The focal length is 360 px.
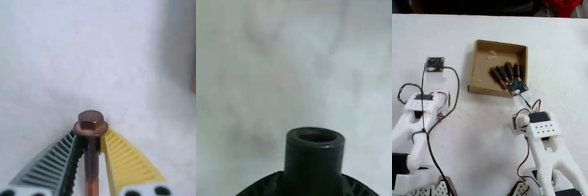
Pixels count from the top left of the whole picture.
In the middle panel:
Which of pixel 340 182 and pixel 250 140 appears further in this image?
pixel 250 140

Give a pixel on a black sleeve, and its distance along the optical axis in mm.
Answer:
(313,170), 112 mm

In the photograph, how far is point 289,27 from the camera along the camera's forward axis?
0.474 feet

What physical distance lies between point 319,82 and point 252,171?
0.151 ft

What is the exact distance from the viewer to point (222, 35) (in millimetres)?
145

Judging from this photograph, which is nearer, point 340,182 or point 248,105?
point 340,182

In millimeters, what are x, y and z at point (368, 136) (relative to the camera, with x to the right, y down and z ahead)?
(31, 16, 146)

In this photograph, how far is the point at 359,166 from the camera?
0.482 feet

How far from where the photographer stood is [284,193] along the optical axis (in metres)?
0.12

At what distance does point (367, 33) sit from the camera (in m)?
0.14

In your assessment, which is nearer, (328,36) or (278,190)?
(278,190)

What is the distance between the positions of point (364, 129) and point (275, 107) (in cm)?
3.8

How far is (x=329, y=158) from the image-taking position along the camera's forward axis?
11.1 centimetres

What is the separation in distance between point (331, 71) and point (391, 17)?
32mm

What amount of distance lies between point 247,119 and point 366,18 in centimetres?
6.2

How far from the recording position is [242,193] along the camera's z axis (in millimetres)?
115

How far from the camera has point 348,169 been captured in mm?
147

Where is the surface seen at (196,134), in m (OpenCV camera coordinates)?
(-0.039, 0.015, 0.148)
